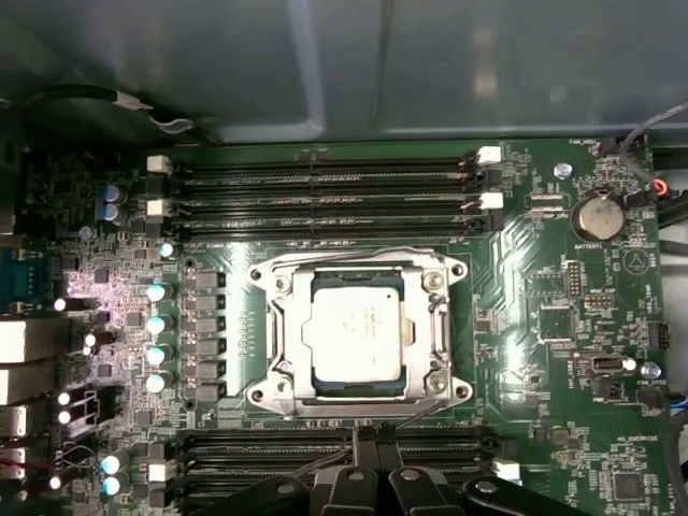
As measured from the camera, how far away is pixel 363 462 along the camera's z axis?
117 millimetres

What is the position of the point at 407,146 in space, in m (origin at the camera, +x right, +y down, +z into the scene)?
(0.031, -0.056, 0.202)

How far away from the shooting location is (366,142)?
0.204m

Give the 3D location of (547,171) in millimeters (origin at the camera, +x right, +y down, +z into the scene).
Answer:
(98, -44, 202)

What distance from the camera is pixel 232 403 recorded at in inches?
7.76

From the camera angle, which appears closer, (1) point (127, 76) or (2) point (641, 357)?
(1) point (127, 76)

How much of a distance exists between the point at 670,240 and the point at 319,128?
0.184m

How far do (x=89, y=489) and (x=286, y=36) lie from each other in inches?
8.35

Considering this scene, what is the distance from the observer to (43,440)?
0.636 ft

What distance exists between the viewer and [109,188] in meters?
0.197

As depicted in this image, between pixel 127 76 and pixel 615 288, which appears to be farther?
pixel 615 288

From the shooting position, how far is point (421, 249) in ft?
0.640

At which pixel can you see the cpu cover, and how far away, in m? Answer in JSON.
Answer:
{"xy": [435, 312], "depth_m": 0.193}

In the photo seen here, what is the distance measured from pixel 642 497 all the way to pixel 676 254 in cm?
11.8

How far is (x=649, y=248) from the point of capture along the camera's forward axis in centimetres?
19.9

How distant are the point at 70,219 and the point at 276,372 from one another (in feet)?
0.410

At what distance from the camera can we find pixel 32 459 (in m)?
0.187

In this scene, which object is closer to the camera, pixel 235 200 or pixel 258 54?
pixel 258 54
